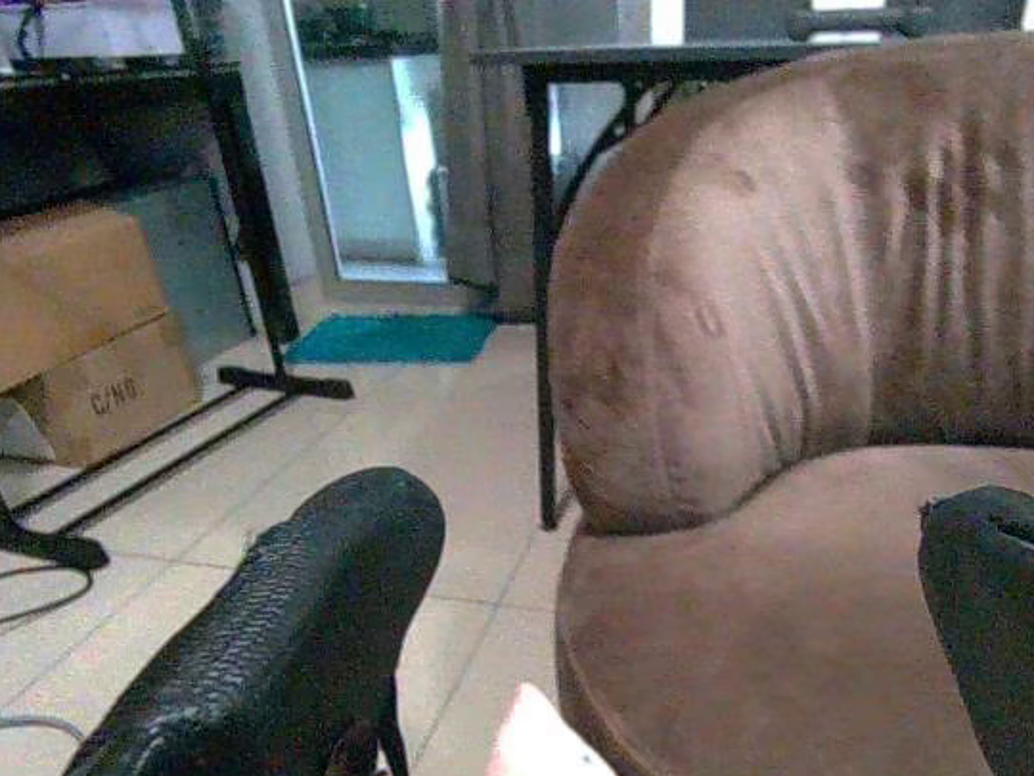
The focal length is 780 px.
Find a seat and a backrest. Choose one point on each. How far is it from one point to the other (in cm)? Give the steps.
Seat: at (868, 282), depth ≈ 70.8 cm
Backrest: at (920, 240), depth ≈ 70.6 cm
Difference across the image ≈ 6.0 cm
Depth difference = 70.8 - 70.6 = 0.2 cm
Total distance = sqrt(difference across the image^2 + depth difference^2) = sqrt(6.0^2 + 0.2^2) = 6.0 cm
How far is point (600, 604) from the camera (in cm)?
58.1
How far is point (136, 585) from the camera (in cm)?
119.3
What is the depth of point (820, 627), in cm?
50.1
